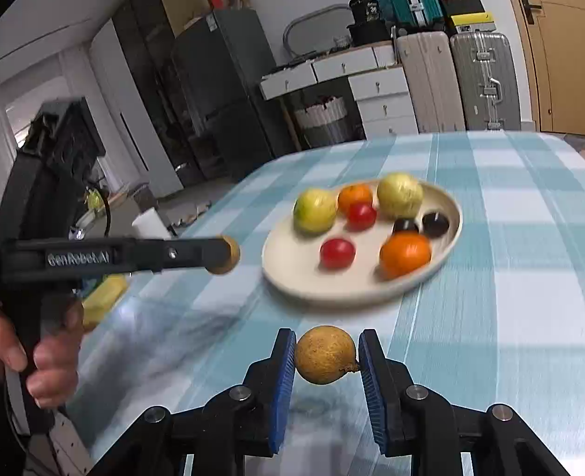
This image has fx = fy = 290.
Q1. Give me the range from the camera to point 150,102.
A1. Point 150,102 sits about 2447 mm away.

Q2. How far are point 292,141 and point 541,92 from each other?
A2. Close to 1985 mm.

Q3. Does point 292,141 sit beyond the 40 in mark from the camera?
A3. Yes.

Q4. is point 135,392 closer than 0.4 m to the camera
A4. Yes.

